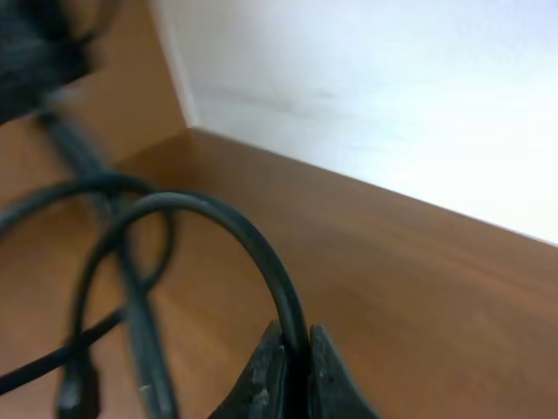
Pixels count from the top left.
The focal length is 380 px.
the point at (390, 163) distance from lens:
27.1 in
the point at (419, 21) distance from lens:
20.5 in
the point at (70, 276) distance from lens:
26.7 in
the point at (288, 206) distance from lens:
29.1 in
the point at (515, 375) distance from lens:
15.9 in
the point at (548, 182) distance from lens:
20.3 in
